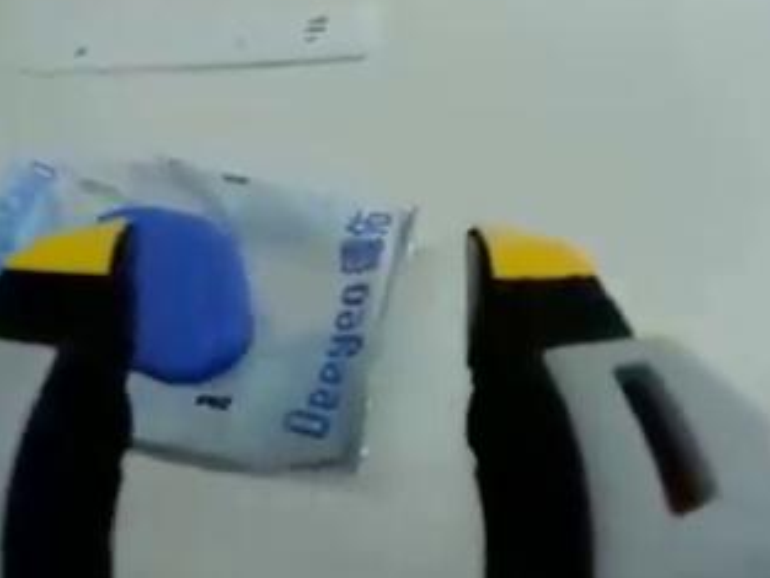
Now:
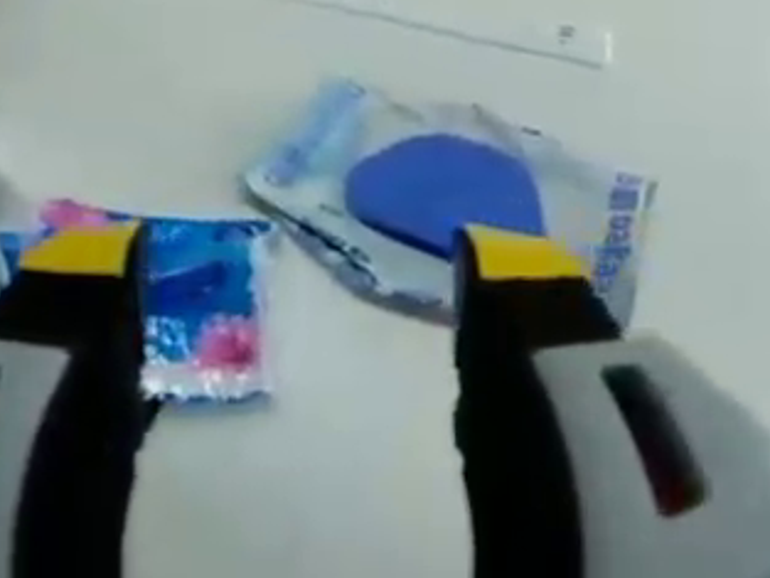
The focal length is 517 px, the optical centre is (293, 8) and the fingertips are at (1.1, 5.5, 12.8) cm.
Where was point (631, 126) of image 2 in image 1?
[391, 127]
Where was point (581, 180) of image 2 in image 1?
[304, 237]
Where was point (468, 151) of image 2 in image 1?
[161, 225]
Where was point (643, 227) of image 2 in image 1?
[387, 295]
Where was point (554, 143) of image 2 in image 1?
[267, 191]
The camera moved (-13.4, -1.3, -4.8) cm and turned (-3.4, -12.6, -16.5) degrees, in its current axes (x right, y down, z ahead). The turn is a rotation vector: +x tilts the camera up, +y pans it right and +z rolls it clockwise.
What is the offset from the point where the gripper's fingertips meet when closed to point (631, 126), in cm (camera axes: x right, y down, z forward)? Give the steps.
Match in image 1: (391, 127)
Lens distortion: too large to triangulate
Depth by eye: about 28.1 cm
Right of the camera: about 22.2 cm
Down from the camera: about 7.8 cm
Offset = (right, down, depth) - fingertips = (22.2, 7.8, 28.1) - (1.1, 5.5, 12.8) = (21.1, 2.3, 15.3) cm
Between the fingers? no
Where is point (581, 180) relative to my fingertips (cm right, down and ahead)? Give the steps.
Match in image 1: (304, 237)
Lens distortion: too large to triangulate
Depth by eye: about 23.3 cm
Right of the camera: about 15.4 cm
Down from the camera: about 9.2 cm
Offset = (right, down, depth) - fingertips = (15.4, 9.2, 23.3) - (1.1, 5.5, 12.8) = (14.3, 3.7, 10.5) cm
Between the fingers? no
